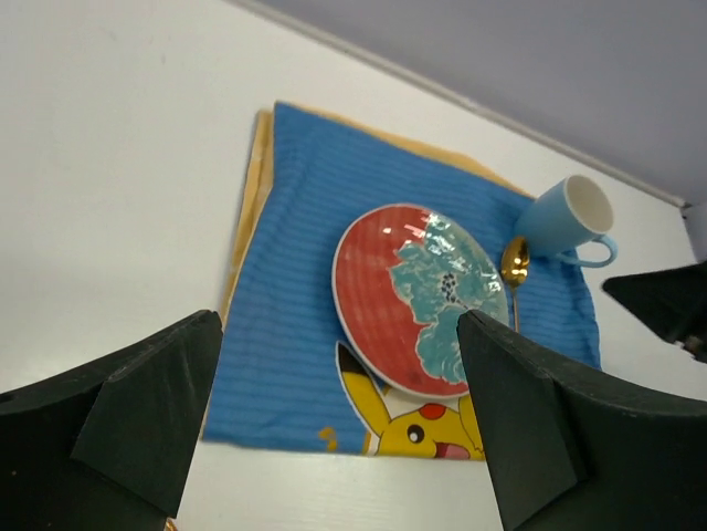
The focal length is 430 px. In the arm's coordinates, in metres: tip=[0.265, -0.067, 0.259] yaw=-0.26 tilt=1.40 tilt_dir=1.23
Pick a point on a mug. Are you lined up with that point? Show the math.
Mug: at (570, 216)
Spot straight below the gripper: (225, 421)
Offset right in the image ≈ 0.344 m
Offset up in the image ≈ 0.235 m
Image right, in the arm's axes = (cos(yaw), sin(yaw)) = (cos(-0.26), sin(-0.26)) = (0.966, -0.257)
Image up, in the arm's axes = (-sin(yaw), cos(yaw)) = (0.257, 0.966)
Move = offset right × image right + offset up × image up = 0.344 × (0.966, -0.257) + 0.235 × (0.257, 0.966) = (0.393, 0.139) m
Goal = tip + move = (0.265, -0.067) + (0.393, 0.139) = (0.658, 0.072) m
Distance to move = √(0.393² + 0.139²) = 0.417 m
Lined up (within 0.02 m)? 0.417 ≥ 0.02, so no
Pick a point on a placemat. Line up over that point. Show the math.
Placemat: at (291, 387)
Spot straight below the gripper: (225, 421)
Offset right in the image ≈ 0.052 m
Offset up in the image ≈ 0.033 m
Image right, in the arm's axes = (cos(yaw), sin(yaw)) = (cos(-0.26), sin(-0.26)) = (0.966, -0.257)
Image up, in the arm's axes = (-sin(yaw), cos(yaw)) = (0.257, 0.966)
Move = offset right × image right + offset up × image up = 0.052 × (0.966, -0.257) + 0.033 × (0.257, 0.966) = (0.059, 0.019) m
Goal = tip + move = (0.265, -0.067) + (0.059, 0.019) = (0.324, -0.048) m
Distance to move = √(0.059² + 0.019²) = 0.062 m
Lined up before the move (within 0.02 m)? 0.062 ≥ 0.02, so no
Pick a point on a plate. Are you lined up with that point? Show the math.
Plate: at (409, 271)
Spot straight below the gripper: (225, 421)
Offset right in the image ≈ 0.175 m
Offset up in the image ≈ 0.170 m
Image right, in the arm's axes = (cos(yaw), sin(yaw)) = (cos(-0.26), sin(-0.26)) = (0.966, -0.257)
Image up, in the arm's axes = (-sin(yaw), cos(yaw)) = (0.257, 0.966)
Move = offset right × image right + offset up × image up = 0.175 × (0.966, -0.257) + 0.170 × (0.257, 0.966) = (0.213, 0.119) m
Goal = tip + move = (0.265, -0.067) + (0.213, 0.119) = (0.478, 0.052) m
Distance to move = √(0.213² + 0.119²) = 0.244 m
Lined up (within 0.02 m)? 0.244 ≥ 0.02, so no
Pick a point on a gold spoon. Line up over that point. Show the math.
Gold spoon: at (514, 260)
Spot straight below the gripper: (225, 421)
Offset right in the image ≈ 0.323 m
Offset up in the image ≈ 0.211 m
Image right, in the arm's axes = (cos(yaw), sin(yaw)) = (cos(-0.26), sin(-0.26)) = (0.966, -0.257)
Image up, in the arm's axes = (-sin(yaw), cos(yaw)) = (0.257, 0.966)
Move = offset right × image right + offset up × image up = 0.323 × (0.966, -0.257) + 0.211 × (0.257, 0.966) = (0.366, 0.121) m
Goal = tip + move = (0.265, -0.067) + (0.366, 0.121) = (0.631, 0.054) m
Distance to move = √(0.366² + 0.121²) = 0.385 m
Lined up before the move (within 0.02 m)? 0.385 ≥ 0.02, so no
